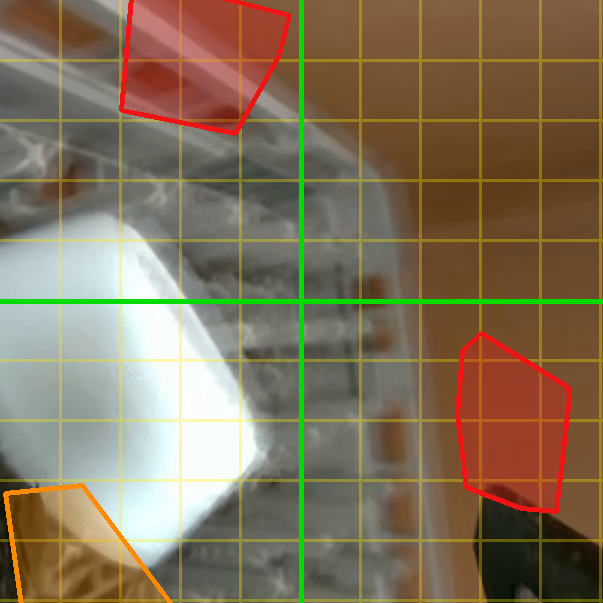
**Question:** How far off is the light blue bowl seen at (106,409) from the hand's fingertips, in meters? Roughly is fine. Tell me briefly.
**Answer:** I'd put it at 0.06 meters.

